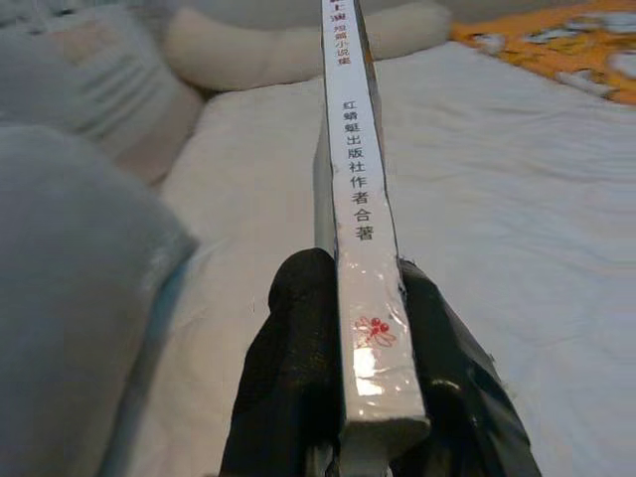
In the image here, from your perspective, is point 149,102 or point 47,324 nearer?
point 47,324

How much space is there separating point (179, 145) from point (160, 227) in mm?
430

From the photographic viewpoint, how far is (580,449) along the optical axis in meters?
0.260

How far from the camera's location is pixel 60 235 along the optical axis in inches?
12.47

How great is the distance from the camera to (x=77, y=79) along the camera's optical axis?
0.582 meters

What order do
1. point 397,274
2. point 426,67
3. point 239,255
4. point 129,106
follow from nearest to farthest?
point 397,274
point 239,255
point 129,106
point 426,67

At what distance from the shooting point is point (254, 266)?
1.514 feet

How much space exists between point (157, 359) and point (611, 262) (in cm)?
43.4

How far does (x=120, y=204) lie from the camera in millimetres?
397

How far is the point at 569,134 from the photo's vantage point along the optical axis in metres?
0.584

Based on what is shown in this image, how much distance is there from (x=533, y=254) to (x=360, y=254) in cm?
39.1

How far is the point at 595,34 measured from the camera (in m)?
0.887

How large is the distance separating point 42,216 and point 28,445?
0.551 feet

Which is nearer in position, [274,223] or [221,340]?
[221,340]

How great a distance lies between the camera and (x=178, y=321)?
0.410m

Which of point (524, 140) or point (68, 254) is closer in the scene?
point (68, 254)

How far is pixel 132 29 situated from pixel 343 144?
965 mm

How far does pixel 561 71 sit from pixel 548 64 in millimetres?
49

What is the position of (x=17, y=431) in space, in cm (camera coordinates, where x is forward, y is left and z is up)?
(22.8, 17.0, -10.8)

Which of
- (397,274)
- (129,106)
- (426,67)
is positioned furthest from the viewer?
(426,67)

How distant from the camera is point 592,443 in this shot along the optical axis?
0.261 meters

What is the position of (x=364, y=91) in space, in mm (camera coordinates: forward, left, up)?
(105, -11, 38)

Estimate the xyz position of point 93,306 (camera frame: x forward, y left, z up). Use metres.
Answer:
(0.308, 0.172, -0.051)
